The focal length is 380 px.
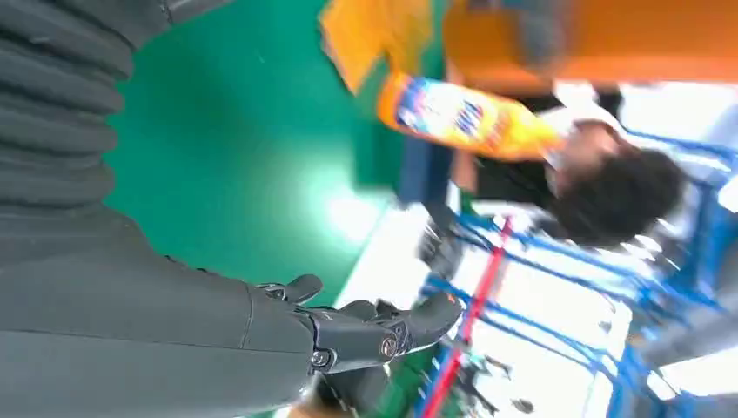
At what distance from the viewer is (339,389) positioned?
79.1cm

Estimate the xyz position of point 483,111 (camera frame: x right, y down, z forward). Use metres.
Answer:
(0.176, -0.155, 0.580)

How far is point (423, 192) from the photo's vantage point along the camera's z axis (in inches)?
32.40

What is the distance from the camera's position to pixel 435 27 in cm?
74.3

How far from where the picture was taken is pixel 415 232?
41.46 inches

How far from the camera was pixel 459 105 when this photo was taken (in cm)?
59.1

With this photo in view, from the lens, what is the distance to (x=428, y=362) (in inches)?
96.31

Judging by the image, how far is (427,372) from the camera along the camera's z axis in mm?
2434

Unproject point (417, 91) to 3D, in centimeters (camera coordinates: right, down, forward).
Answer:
(8.0, -19.8, 62.2)

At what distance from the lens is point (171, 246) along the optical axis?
37.6cm

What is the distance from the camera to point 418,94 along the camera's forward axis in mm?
620

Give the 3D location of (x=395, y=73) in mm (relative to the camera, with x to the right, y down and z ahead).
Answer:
(47, -243, 662)
